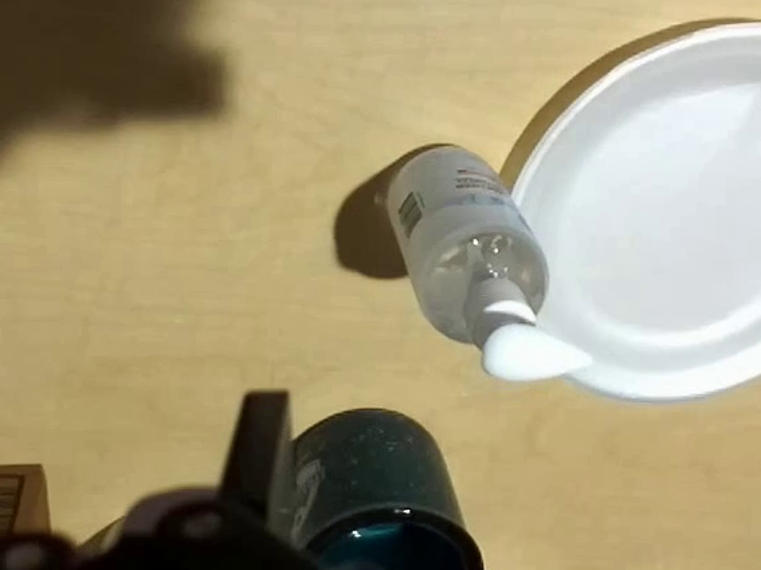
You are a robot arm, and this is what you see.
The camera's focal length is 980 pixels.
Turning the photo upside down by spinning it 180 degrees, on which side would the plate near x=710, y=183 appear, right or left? Left.
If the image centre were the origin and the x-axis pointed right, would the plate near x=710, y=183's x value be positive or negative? Positive.
